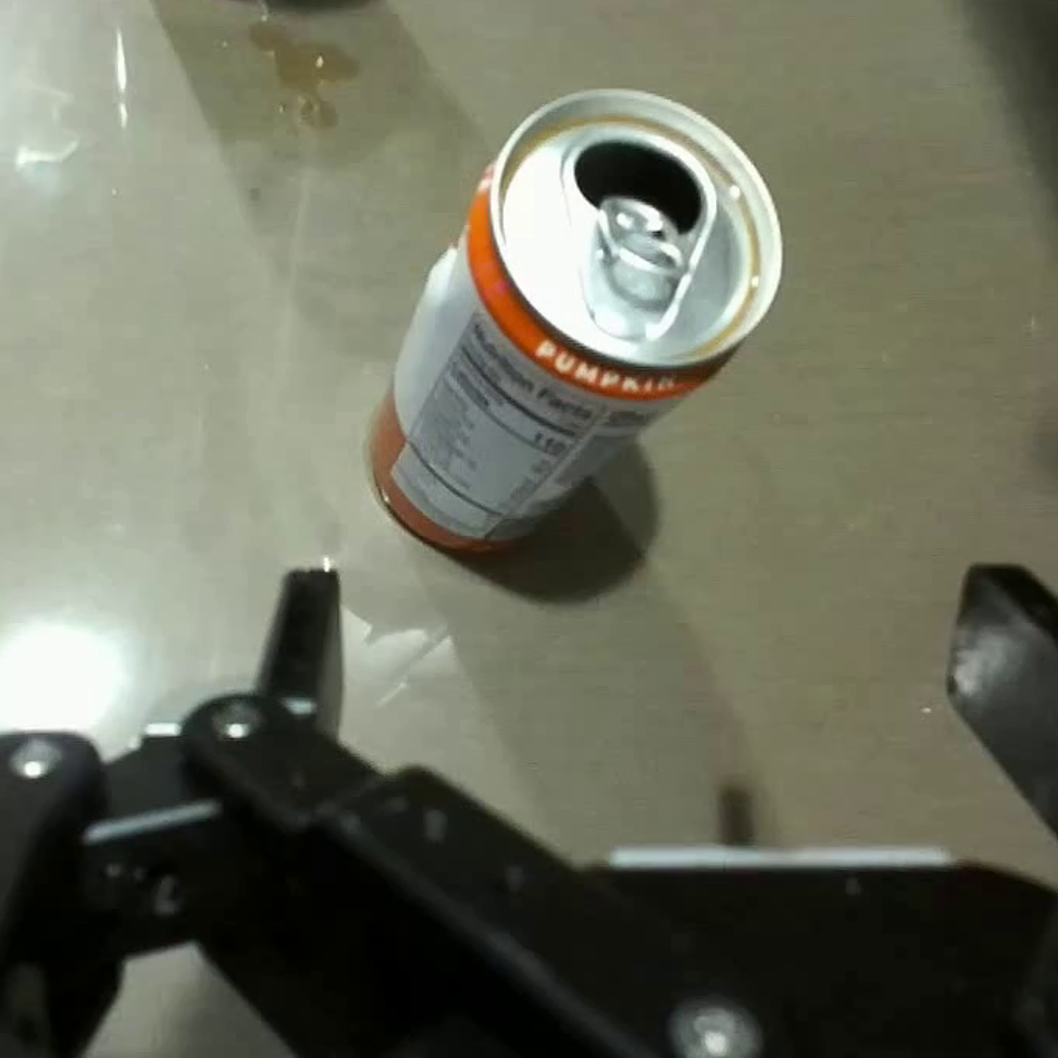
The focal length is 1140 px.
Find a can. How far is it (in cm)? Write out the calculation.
Pixel: (597, 294)
Edges: (458, 238), (662, 413)
Size in pixels = sqrt((662 - 458)^2 + (413 - 238)^2) = 269 px
Physical size ≈ 5.0 cm
Depth = focal length * physical size / size in pixels = 1140 * 5.0 / 269 = 21.2 cm
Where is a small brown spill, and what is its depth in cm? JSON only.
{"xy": [314, 66], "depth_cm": 34.9}
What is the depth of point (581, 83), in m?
0.369
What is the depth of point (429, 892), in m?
0.083
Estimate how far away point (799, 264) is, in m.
0.366
